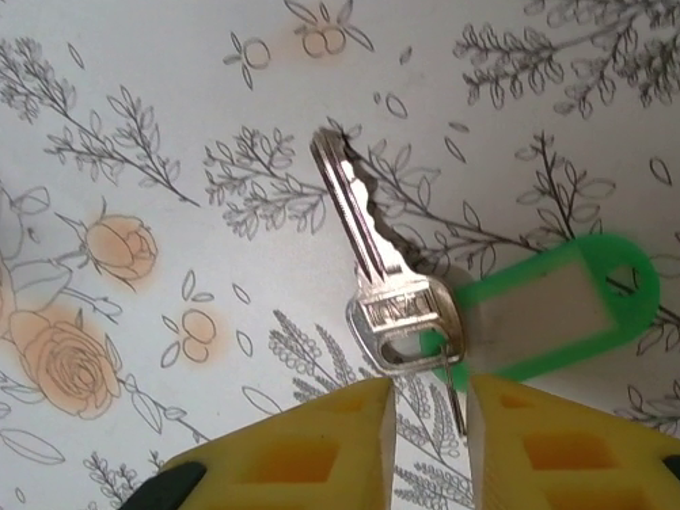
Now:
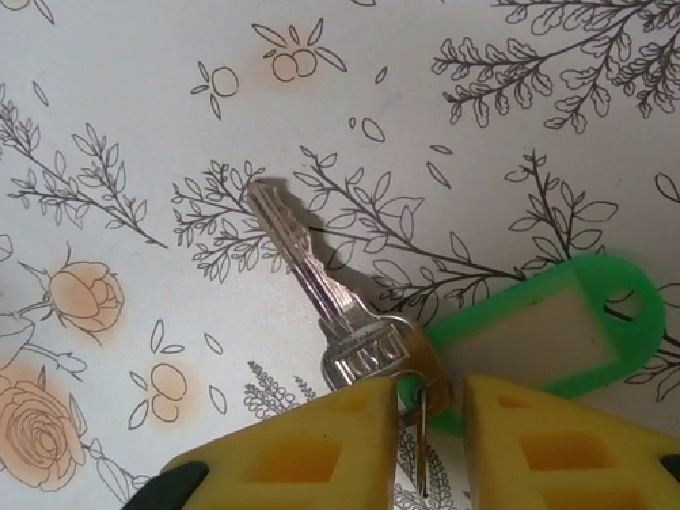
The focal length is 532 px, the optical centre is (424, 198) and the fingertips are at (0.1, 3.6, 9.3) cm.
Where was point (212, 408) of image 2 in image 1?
[239, 351]
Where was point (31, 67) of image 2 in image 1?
[67, 29]
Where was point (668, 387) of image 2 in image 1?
[648, 343]
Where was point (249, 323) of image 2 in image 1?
[275, 276]
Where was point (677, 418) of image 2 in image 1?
[654, 370]
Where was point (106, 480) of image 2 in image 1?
[140, 411]
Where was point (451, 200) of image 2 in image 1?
[465, 173]
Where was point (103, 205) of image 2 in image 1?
[138, 164]
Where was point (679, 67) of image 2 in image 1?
[679, 63]
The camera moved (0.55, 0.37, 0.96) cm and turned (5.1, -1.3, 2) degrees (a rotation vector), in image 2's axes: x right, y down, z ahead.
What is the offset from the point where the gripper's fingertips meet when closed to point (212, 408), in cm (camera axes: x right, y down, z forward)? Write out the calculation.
In image 1: (239, 351)
Lens distortion: small
Without the rotation = (239, 351) rotated by (-5.1, 1.3, -2) degrees = (253, 409)
Parallax in x = 253 - 212 = 41 px
Pixels from centre = 253 - 424 = -171 px
Depth = (focal length · move right - pixels from centre · move ahead) / parallax = (532 · 0.55 - (-171) · 0.96) / 41 = (292.6 - (-164.16)) / 41 = 456.76 / 41 = 11.1 cm
Right of the camera = (x - centre x) · depth / focal length = (212 - 424) · 11.1 / 532 = -4.4 cm
Down from the camera = (y - centre y) · depth / focal length = (408 - 198) · 11.1 / 532 = 4.4 cm
From the fingertips = (right, down, depth) - fingertips = (-4.4, 4.4, 11.1) - (0.1, 3.6, 9.3) = (-4.5, 0.8, 1.8) cm
Between the fingers? maybe
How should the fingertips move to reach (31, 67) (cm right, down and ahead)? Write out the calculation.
In image 1: (67, 29)
Lens distortion: small
Without the rotation = (67, 29) rotated by (-5.1, 1.3, -2) degrees = (87, 94)
Parallax in x = 87 - 31 = 56 px
Pixels from centre = 87 - 424 = -337 px
Depth = (focal length · move right - pixels from centre · move ahead) / parallax = (532 · 0.55 - (-337) · 0.96) / 56 = (292.6 - (-323.52)) / 56 = 616.12 / 56 = 11.0 cm
Right of the camera ≈ -8.3 cm
Down from the camera ≈ -2.8 cm
From the fingertips = (right, down, depth) - fingertips = (-8.3, -2.8, 11.0) - (0.1, 3.6, 9.3) = (-8.4, -6.4, 1.7) cm
Between the fingers? no
